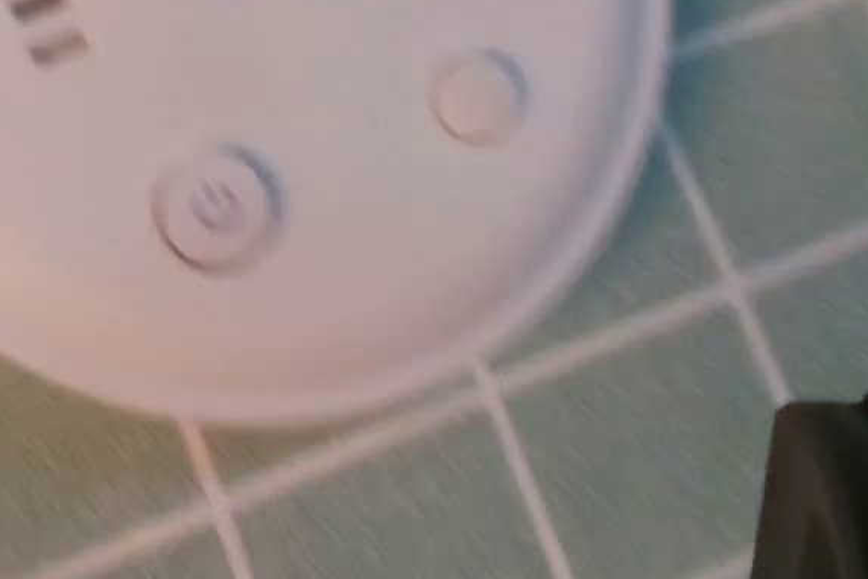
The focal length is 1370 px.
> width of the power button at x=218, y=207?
Probably around 15 millimeters.
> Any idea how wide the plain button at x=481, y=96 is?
Roughly 12 millimeters.
